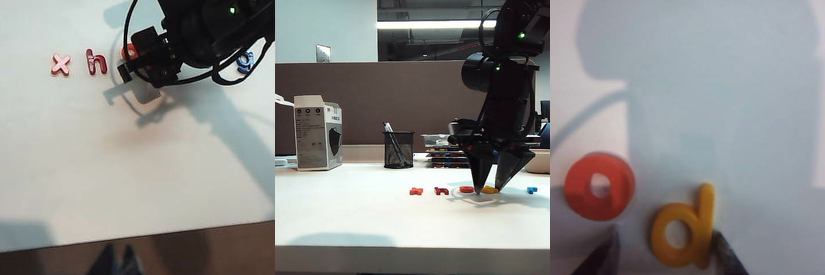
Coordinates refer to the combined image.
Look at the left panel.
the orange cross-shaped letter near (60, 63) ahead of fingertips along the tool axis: 34cm
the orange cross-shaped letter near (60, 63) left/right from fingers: left 10cm
